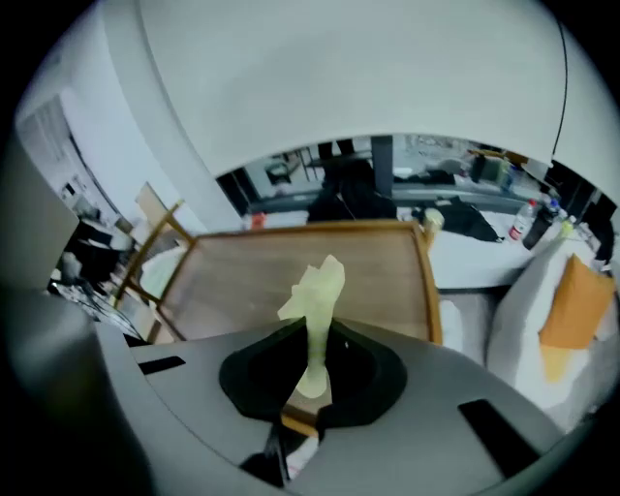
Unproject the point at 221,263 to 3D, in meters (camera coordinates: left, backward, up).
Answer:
(0.223, -0.313, -0.039)

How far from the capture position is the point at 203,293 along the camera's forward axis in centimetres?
27.5

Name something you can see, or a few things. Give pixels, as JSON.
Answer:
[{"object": "cloth", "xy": [317, 290]}]

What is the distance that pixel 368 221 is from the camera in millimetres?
241

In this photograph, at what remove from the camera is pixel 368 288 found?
0.612ft

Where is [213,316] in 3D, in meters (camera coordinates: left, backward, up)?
(0.193, -0.231, -0.131)

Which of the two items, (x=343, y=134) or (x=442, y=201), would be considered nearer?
(x=343, y=134)

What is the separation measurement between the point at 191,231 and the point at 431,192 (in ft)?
4.83

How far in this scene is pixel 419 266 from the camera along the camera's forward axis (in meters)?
0.17

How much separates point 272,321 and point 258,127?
25.48 inches

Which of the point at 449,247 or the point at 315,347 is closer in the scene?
the point at 315,347

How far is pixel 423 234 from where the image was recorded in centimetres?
19.0

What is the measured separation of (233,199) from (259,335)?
1.03 metres

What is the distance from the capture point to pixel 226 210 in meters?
0.85

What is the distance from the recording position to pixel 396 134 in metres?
0.37

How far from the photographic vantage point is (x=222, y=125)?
1.502ft

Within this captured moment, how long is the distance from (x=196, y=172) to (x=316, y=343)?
0.97 metres

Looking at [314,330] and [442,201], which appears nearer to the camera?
[314,330]
